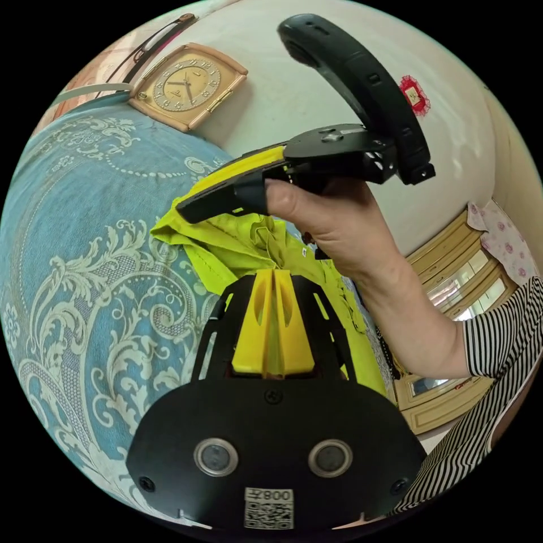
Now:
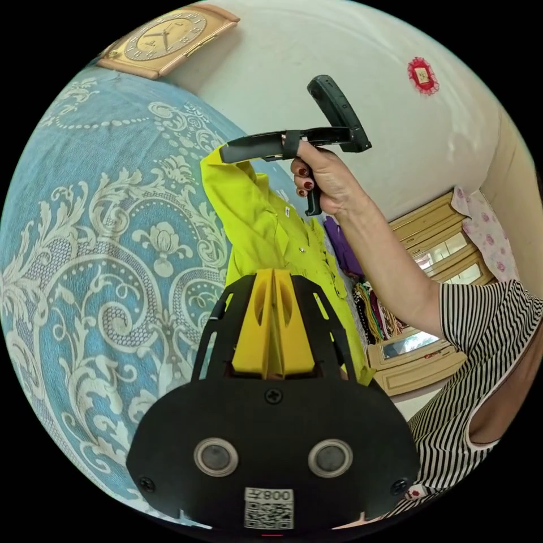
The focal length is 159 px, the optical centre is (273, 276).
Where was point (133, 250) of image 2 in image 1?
[180, 274]
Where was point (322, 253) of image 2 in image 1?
[339, 288]
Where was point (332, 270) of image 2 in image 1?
[350, 306]
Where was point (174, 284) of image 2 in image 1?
[207, 301]
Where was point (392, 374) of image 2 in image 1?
[421, 411]
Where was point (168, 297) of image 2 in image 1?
[202, 309]
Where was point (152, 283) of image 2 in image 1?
[191, 297]
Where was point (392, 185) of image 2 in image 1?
[407, 216]
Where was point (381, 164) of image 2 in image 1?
[392, 197]
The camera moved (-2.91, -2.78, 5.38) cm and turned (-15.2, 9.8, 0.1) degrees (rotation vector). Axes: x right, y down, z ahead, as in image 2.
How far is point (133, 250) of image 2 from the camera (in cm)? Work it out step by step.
Match in image 1: (180, 274)
Lens distortion: too large to triangulate
Depth by eye ≈ 11.7 cm
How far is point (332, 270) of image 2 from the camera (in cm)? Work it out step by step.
Match in image 1: (350, 306)
Lens distortion: too large to triangulate
Depth by eye ≈ 66.7 cm
